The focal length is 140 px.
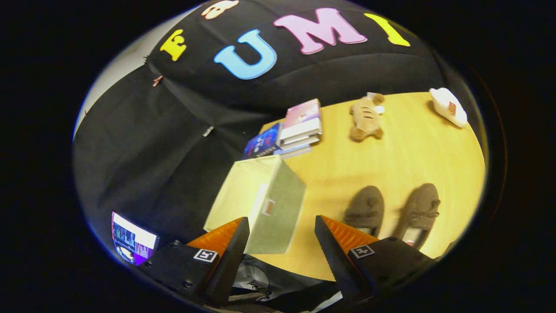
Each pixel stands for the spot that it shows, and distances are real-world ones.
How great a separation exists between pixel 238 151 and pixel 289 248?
39.57 inches

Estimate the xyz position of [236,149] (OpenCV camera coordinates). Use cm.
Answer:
(-38.5, -12.5, 116.8)

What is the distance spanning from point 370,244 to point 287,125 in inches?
21.79

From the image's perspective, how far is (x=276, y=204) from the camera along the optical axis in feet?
1.01

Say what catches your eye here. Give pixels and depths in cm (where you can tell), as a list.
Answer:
- storage box (265, 204): 27.3 cm
- desk (413, 151)

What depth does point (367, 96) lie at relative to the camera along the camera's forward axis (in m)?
0.45

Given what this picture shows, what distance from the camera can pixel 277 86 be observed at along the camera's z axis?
2.221ft

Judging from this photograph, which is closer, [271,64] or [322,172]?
[322,172]

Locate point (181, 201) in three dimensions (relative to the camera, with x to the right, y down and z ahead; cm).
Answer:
(-69.6, 30.9, 77.6)

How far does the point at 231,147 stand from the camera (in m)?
1.14

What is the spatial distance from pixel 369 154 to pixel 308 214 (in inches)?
10.88

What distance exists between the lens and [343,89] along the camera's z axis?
0.58 metres

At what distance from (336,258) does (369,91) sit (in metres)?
0.77

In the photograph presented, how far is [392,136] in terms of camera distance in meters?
0.35

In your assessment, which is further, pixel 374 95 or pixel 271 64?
pixel 271 64

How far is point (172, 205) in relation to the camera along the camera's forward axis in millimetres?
720

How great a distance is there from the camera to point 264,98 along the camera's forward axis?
2.563ft

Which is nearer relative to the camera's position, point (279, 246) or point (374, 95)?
point (279, 246)
